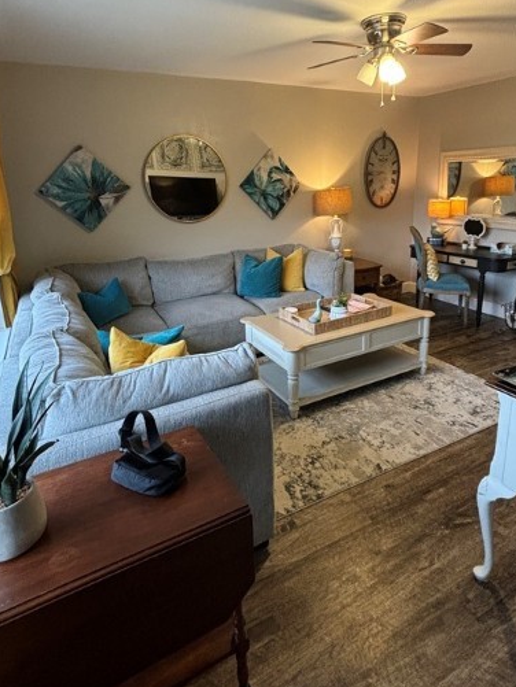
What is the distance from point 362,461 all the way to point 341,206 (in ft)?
9.67

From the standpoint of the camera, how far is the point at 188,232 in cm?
416

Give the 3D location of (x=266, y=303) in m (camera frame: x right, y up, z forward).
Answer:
(0.09, 0.40, 3.87)

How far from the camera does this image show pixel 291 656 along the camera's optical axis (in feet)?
5.15

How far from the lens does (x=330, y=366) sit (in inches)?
132

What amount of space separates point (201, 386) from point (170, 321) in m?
2.04

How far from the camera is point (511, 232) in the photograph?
4160 millimetres

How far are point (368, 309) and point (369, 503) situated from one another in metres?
1.42

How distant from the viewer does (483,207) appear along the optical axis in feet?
14.5

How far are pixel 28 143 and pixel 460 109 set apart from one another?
4.38m

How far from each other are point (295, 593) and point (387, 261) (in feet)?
14.4

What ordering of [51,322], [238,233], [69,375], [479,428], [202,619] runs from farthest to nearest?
1. [238,233]
2. [479,428]
3. [51,322]
4. [69,375]
5. [202,619]

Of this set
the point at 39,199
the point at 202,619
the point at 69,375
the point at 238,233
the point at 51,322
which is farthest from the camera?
the point at 238,233

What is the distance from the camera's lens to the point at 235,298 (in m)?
4.02

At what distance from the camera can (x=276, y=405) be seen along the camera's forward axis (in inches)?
119

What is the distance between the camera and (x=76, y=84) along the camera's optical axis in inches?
133

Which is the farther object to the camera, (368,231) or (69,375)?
(368,231)

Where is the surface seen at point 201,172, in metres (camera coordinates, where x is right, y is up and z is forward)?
(-0.55, 1.71, 3.99)

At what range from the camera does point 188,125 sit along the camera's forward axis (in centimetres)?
382

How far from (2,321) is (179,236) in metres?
1.71

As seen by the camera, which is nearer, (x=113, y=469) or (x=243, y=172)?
(x=113, y=469)

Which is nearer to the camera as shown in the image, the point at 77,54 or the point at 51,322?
the point at 51,322

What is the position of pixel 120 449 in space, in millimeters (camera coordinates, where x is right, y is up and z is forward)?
(-419, -310, 1384)
